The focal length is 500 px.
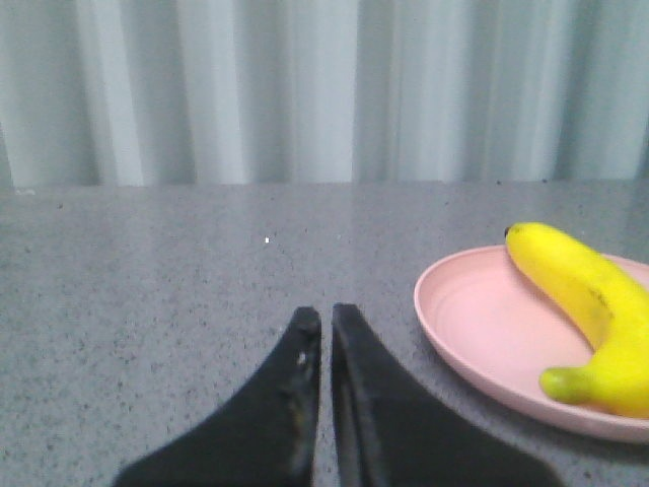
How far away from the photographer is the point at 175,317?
363 mm

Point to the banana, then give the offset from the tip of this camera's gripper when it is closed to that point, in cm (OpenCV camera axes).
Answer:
(593, 304), offset (16.5, 1.7, 19.3)

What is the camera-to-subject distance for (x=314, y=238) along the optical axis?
1.674ft

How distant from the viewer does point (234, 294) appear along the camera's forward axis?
1.299ft

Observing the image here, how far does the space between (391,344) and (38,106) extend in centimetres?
56.4

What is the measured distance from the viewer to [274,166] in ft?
2.296

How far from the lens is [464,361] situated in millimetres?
270

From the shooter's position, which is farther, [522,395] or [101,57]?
[101,57]

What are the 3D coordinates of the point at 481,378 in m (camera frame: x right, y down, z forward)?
(0.082, 0.082, 0.264)

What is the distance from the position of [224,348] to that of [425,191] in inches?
16.48

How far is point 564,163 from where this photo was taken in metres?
0.699

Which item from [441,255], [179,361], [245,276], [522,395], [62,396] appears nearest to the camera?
[522,395]

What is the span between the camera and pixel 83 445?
0.250 m

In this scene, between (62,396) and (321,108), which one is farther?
(321,108)

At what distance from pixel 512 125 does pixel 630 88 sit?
6.08 inches

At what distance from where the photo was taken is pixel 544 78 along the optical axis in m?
0.658

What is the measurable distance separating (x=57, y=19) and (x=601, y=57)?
26.84 inches

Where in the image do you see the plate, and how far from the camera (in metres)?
[477,325], 0.349 metres

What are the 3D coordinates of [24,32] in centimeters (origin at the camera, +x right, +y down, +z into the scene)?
(-36.5, -23.1, 61.2)
